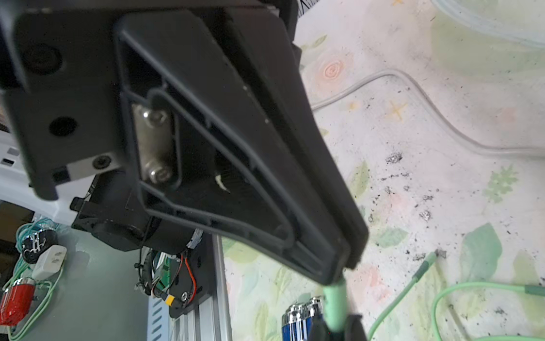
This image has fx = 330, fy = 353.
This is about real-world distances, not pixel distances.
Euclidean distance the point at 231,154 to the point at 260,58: 3.2 centimetres
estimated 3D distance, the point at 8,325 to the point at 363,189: 67.7 centimetres
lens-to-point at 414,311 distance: 26.0 centimetres
